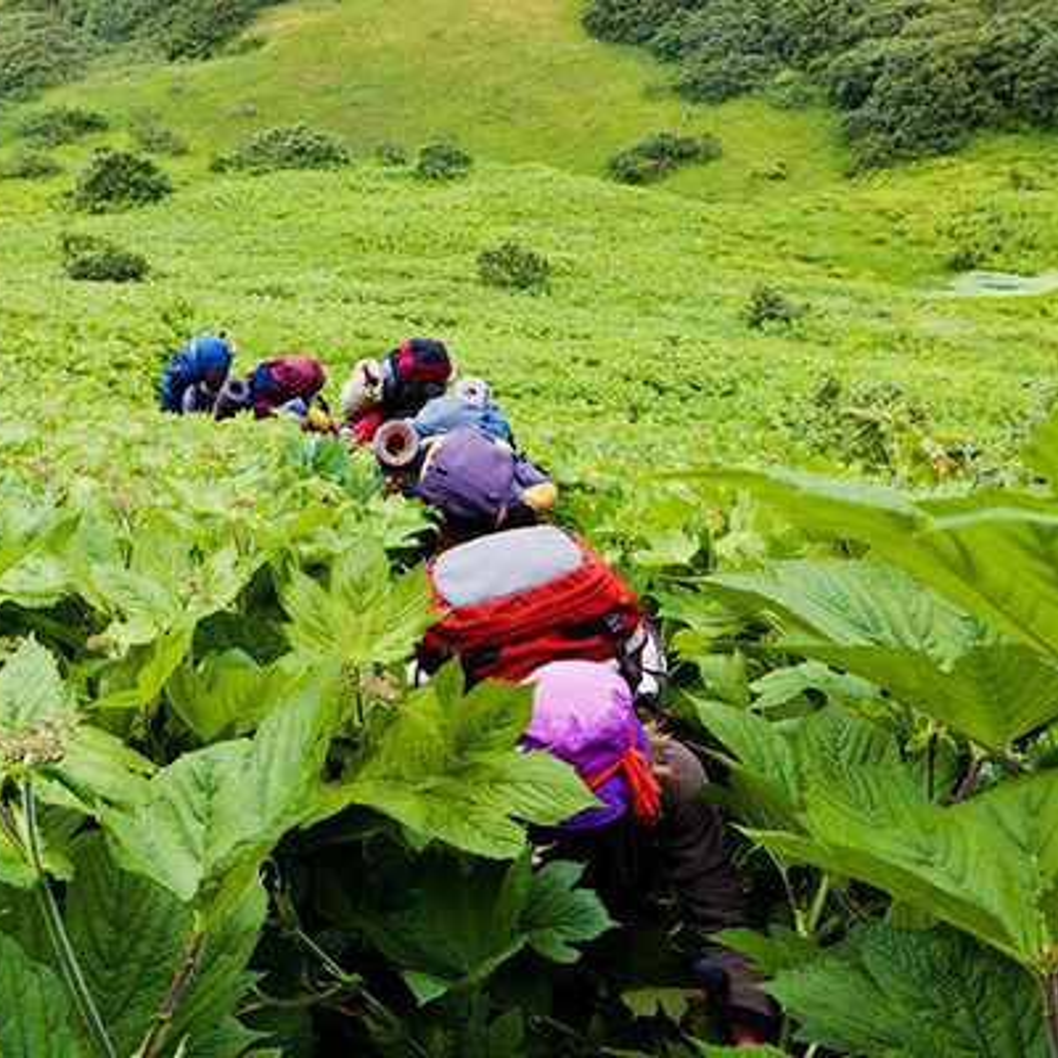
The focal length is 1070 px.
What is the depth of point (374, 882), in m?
1.673
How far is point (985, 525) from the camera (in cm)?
82.6
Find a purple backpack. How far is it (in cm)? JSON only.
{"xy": [472, 480], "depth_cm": 318.4}
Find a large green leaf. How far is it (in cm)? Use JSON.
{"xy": [974, 850], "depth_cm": 104.6}
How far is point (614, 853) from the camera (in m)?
2.191
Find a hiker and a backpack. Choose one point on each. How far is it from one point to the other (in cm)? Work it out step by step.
Hiker: pixel (644, 823), depth ≈ 221.1 cm
Backpack: pixel (538, 612), depth ≈ 237.0 cm
Gap in the image plane ≈ 47.0 cm
Depth gap = 237.0 − 221.1 = 15.9 cm
Distance = √(gap in the image plane² + depth gap²) = √(47.0² + 15.9²) = 49.6 cm
